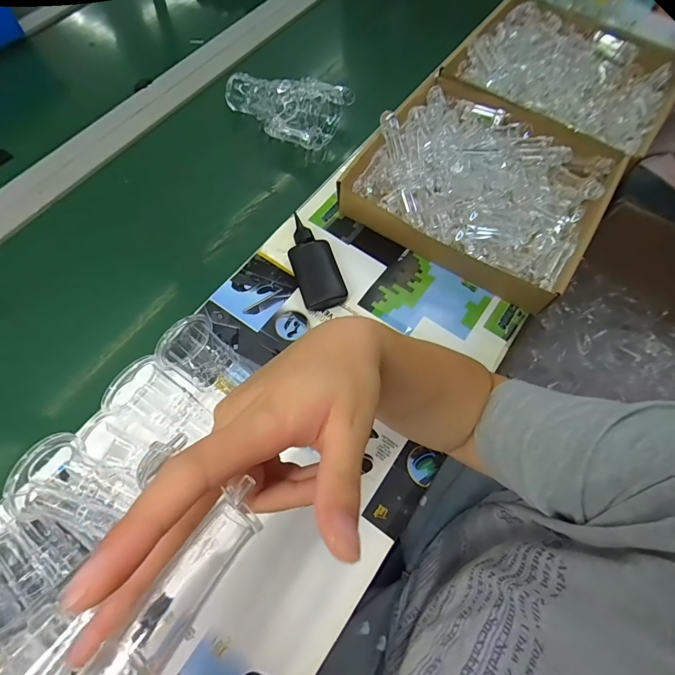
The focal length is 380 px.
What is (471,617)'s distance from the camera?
295 millimetres

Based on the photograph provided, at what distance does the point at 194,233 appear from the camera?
65.7 centimetres

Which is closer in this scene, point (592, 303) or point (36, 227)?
point (36, 227)

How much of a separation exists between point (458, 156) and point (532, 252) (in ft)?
0.500

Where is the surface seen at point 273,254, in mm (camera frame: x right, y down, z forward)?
(-86, -112, 518)

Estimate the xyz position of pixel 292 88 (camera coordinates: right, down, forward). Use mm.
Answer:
(-68, -374, 574)

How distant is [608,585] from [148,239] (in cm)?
69.6

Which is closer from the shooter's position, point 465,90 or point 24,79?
point 465,90

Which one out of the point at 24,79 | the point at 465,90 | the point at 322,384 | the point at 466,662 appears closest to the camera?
the point at 322,384

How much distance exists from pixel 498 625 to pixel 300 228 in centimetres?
45.8

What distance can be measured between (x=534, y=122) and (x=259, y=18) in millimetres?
563

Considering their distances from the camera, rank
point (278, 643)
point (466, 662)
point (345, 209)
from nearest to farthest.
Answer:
point (466, 662) < point (278, 643) < point (345, 209)

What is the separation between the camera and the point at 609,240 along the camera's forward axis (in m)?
0.825

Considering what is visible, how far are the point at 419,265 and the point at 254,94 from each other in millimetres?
375

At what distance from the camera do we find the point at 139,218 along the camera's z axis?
61.7 centimetres

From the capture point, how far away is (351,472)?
0.497ft

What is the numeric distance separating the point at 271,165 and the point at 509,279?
0.432 meters

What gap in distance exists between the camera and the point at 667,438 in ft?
0.730

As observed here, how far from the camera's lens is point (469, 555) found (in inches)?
16.68

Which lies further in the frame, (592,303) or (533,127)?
(592,303)

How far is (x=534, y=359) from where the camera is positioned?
75.9 centimetres

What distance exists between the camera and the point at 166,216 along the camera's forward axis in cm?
63.3

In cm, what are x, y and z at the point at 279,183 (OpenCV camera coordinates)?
(-9.8, -26.0, 64.3)
